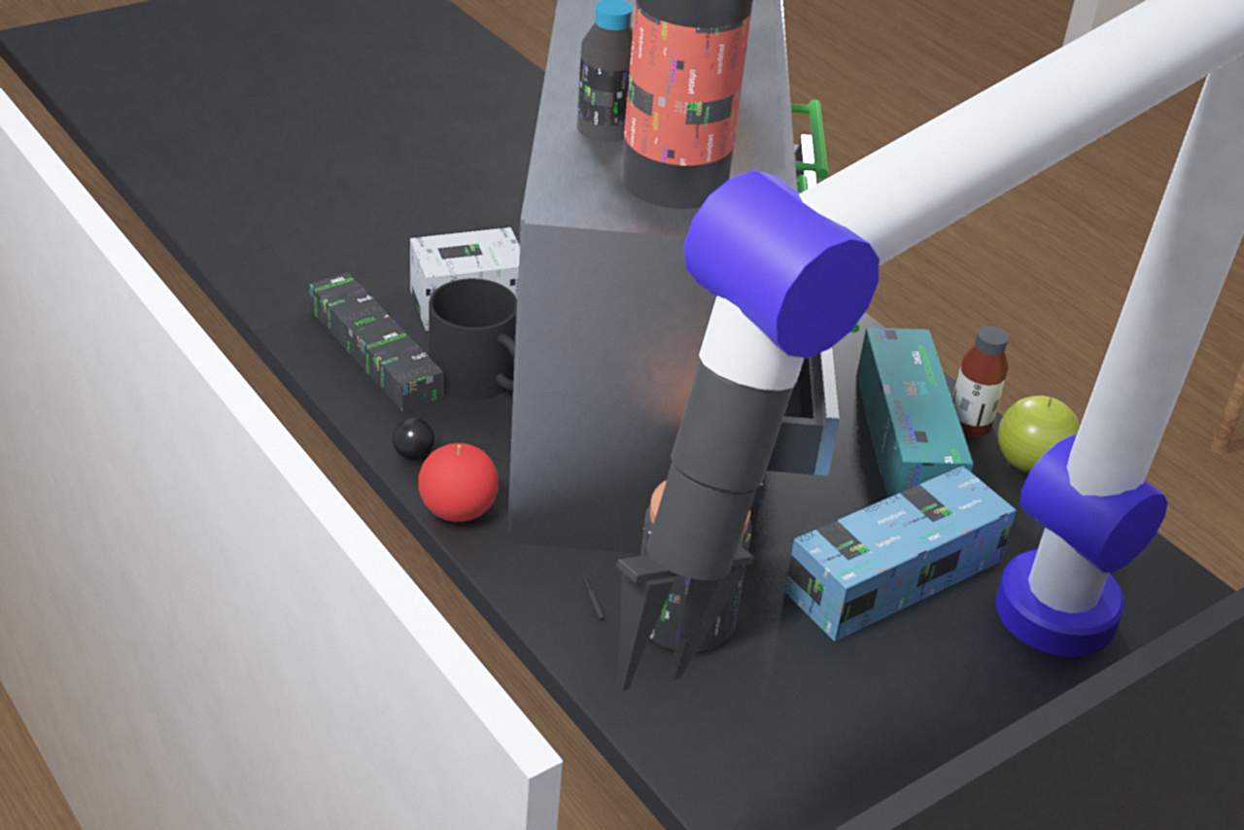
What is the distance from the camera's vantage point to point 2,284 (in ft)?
4.735

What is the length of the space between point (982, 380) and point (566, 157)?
0.505 metres

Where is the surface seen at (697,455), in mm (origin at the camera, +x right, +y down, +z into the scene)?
(47, 25, 1017)

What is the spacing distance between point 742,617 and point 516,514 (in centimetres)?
22.0

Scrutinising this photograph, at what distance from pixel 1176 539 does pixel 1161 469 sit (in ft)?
0.587

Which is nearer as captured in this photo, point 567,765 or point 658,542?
point 658,542

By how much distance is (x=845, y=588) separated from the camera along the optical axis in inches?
54.19

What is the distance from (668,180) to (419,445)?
0.397 meters

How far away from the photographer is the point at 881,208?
980mm

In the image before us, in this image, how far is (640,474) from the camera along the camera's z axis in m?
1.424

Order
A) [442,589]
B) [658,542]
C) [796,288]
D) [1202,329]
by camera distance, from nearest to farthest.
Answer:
1. [796,288]
2. [658,542]
3. [1202,329]
4. [442,589]

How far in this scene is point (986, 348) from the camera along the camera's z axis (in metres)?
1.594

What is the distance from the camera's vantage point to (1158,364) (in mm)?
1255

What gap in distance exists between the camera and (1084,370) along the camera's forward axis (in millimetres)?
3037

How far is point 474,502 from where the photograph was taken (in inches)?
57.60

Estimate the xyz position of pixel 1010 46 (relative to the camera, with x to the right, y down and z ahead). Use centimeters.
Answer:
(96.8, -91.9, 409.5)

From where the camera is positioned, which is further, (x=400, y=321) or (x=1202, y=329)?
(x=400, y=321)
